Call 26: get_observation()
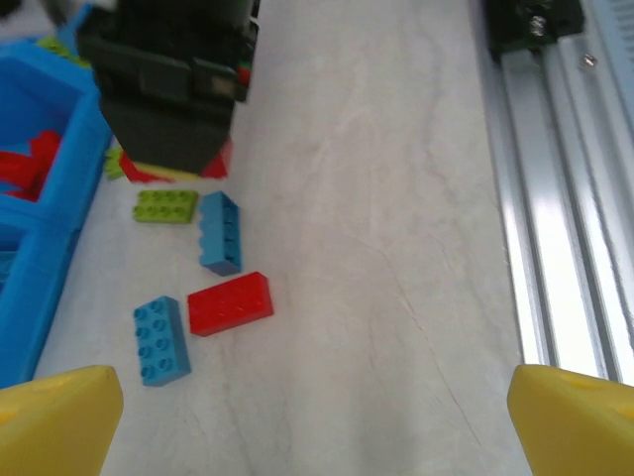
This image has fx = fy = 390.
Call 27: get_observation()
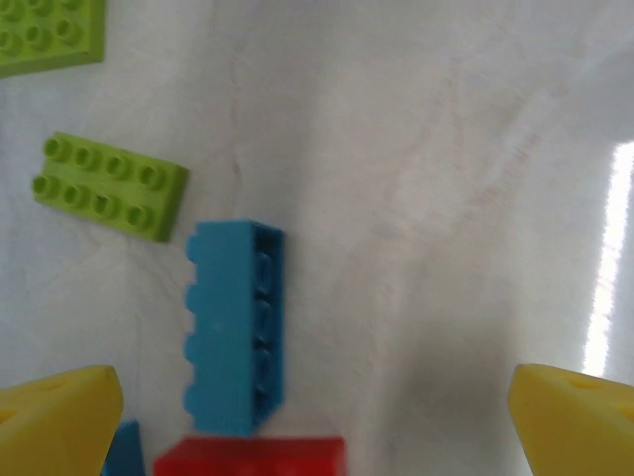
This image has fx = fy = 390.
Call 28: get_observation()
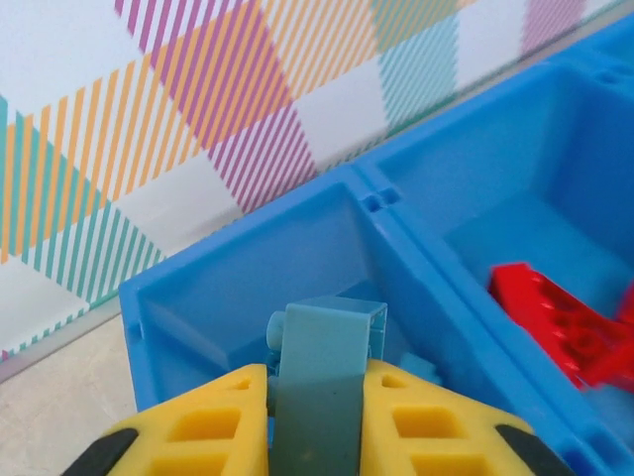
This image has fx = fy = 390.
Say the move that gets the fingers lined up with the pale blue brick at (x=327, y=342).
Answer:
0.3 centimeters to the right / 1.6 centimeters up
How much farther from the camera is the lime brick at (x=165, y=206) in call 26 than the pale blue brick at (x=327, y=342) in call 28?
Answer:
27.8 centimeters
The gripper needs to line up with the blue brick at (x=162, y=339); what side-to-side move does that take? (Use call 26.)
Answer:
11.5 centimeters to the left
